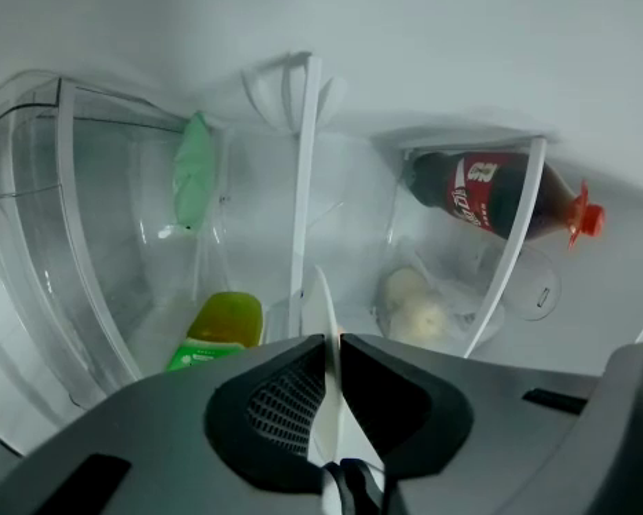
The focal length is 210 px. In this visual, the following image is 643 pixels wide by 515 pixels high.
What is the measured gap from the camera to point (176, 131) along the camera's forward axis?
0.217 metres

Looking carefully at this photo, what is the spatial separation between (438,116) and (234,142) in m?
0.321

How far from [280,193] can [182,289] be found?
28.6 cm

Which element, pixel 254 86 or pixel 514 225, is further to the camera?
pixel 514 225

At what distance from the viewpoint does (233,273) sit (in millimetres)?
426

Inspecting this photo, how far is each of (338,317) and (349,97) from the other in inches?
17.22

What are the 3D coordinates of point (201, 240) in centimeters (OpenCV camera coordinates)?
(-22.5, -2.8, 36.4)

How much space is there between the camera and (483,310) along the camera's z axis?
184mm

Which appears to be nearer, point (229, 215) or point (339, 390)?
point (339, 390)

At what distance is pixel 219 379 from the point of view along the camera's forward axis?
2.60 inches

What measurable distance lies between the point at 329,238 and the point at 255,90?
0.315m

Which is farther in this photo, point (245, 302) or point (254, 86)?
point (245, 302)

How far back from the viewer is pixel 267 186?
0.361 m

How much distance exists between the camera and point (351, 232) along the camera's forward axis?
0.421 meters

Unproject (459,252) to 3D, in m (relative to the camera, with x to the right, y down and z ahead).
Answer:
(0.318, -0.005, 0.425)

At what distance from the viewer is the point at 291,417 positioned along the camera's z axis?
0.268 ft

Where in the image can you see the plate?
[327,329]

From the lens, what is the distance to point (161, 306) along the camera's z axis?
38.4 centimetres
